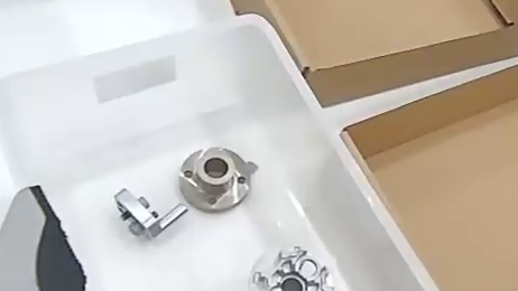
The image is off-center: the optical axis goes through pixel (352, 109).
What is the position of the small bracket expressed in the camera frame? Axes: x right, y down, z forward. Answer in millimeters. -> [-139, 66, 387]
